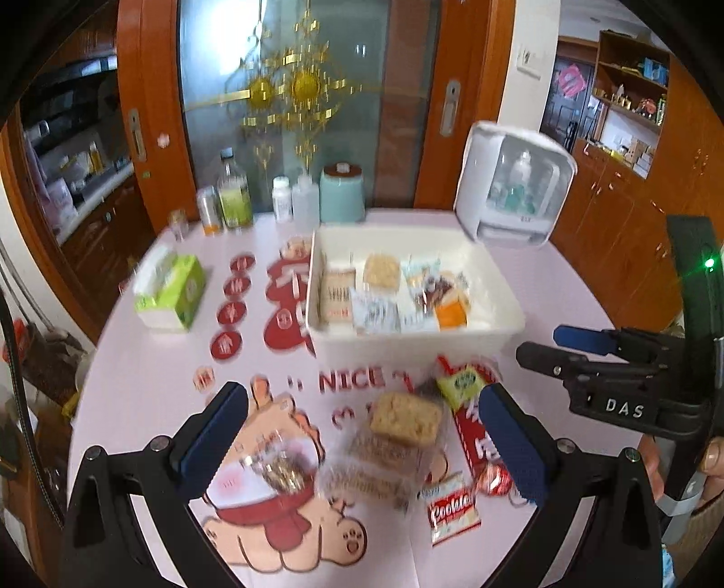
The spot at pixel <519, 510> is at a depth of 0.251 m.
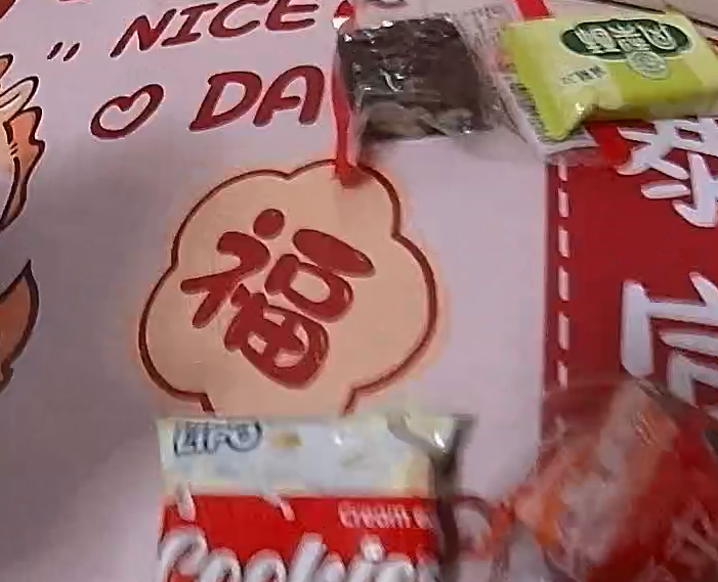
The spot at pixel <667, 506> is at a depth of 0.092 m.
